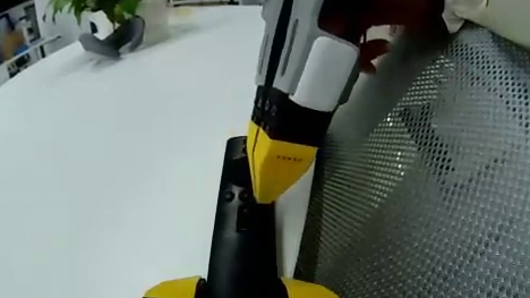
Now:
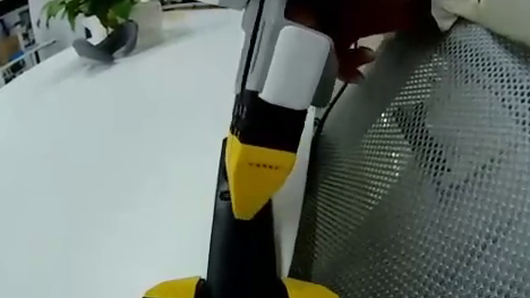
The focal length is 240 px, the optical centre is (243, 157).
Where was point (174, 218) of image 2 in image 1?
[182, 212]
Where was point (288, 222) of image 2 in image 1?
[291, 222]
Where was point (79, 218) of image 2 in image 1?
[86, 211]
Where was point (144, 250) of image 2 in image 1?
[151, 244]
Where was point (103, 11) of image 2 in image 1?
[110, 7]
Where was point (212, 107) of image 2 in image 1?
[219, 103]
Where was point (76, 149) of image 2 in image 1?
[82, 143]
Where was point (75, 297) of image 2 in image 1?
[80, 290]
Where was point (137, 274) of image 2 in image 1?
[144, 268]
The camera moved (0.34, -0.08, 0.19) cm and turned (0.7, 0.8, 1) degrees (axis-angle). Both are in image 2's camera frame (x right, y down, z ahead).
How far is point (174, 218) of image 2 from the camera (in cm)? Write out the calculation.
Same point in image 1: (182, 212)
Lens distortion: small
Corrected for the turn = (182, 212) rotated by (-0.7, -0.8, -1) degrees = (179, 216)
Parallax in x = 179 - 174 = 5 px, too small to triangulate
Depth by eye ~ 16.4 cm
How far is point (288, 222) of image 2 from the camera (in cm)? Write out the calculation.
Same point in image 1: (291, 222)
Lens distortion: small
Corrected for the turn = (291, 222) rotated by (-0.7, -0.8, -1) degrees = (289, 224)
Parallax in y = 224 - 222 = 2 px, too small to triangulate
Depth by eye ~ 16.0 cm
